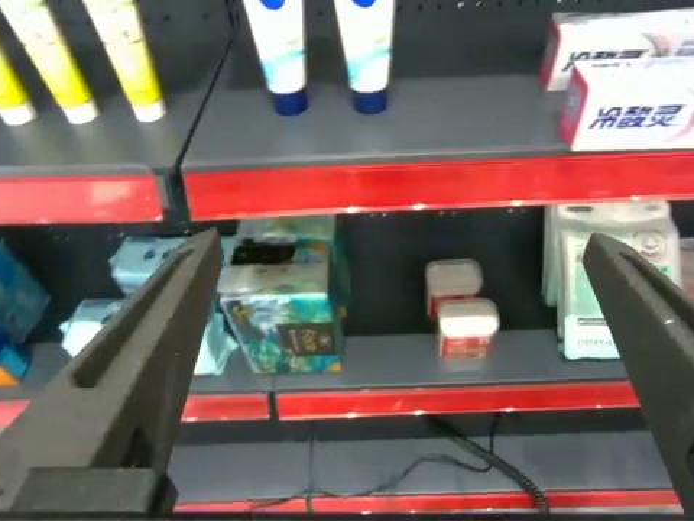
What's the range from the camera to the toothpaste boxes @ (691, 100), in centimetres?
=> 34.9 centimetres
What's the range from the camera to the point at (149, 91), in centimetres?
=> 44.1 centimetres
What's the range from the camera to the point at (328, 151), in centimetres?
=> 40.0 centimetres
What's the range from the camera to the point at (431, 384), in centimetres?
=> 66.4 centimetres
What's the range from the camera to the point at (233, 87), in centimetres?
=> 49.6 centimetres
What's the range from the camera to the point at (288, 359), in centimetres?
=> 66.1 centimetres
